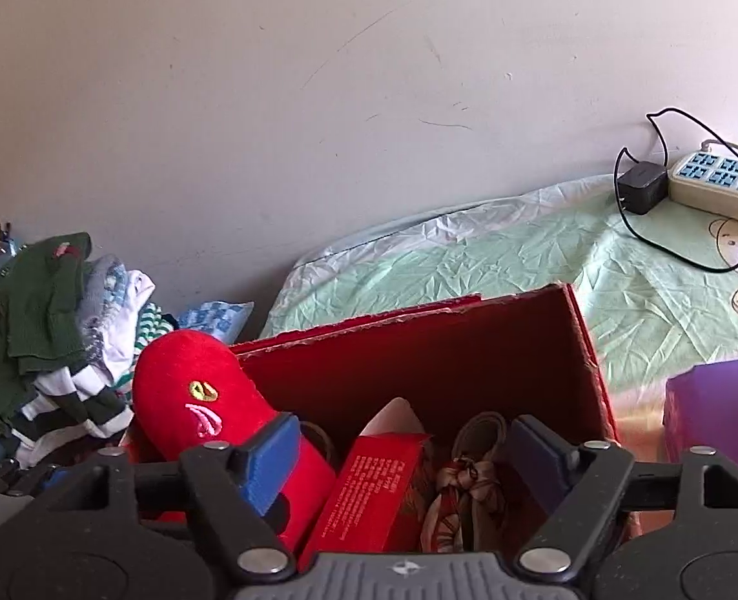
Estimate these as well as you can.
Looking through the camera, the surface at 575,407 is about 29.6 centimetres away.
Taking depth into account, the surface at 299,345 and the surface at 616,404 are 23.0 centimetres apart.
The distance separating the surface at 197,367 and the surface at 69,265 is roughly 28.7 centimetres.
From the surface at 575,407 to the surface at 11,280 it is 54.9 centimetres.
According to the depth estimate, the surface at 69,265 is 44.1 centimetres from the camera.
